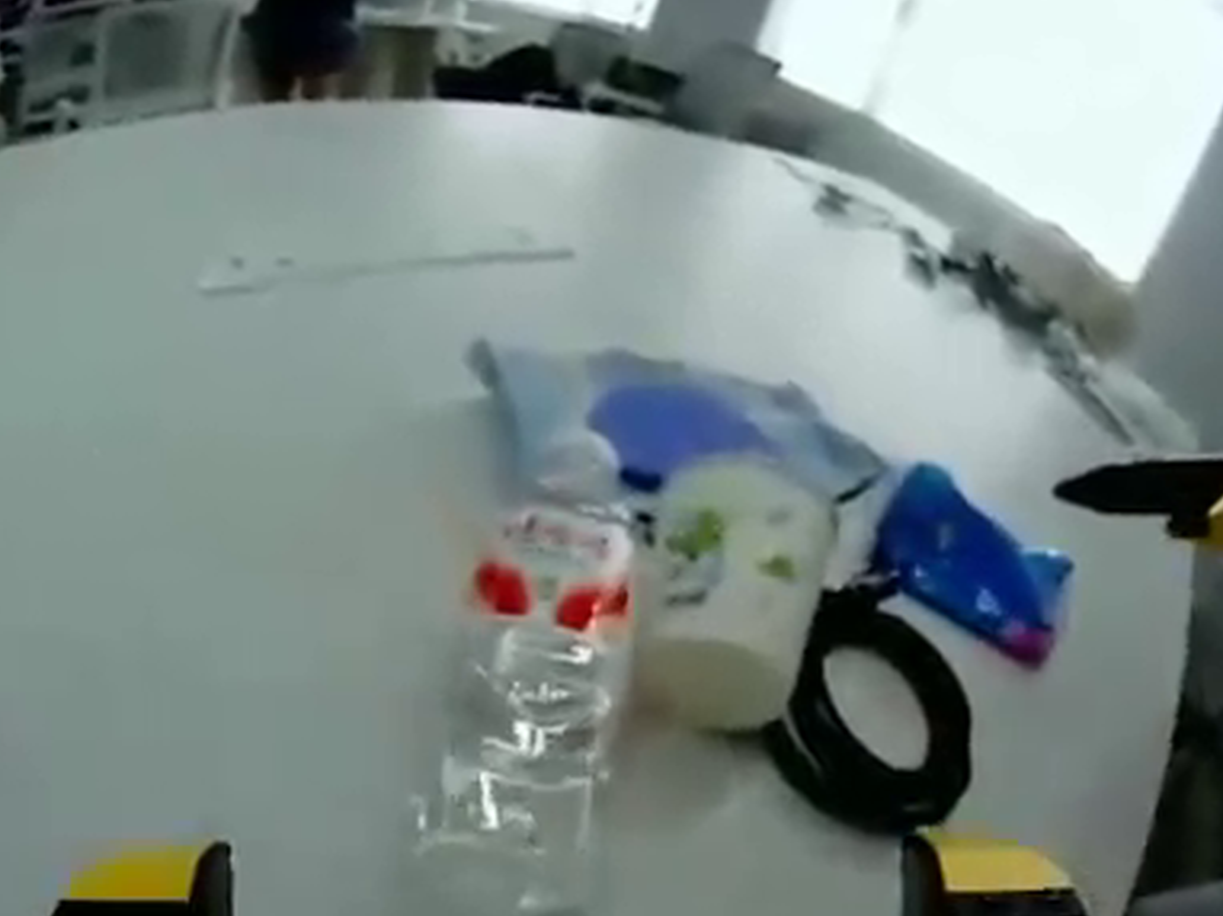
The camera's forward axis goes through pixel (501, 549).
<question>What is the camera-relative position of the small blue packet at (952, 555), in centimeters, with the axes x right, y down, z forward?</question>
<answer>(22.8, -0.3, 33.3)</answer>
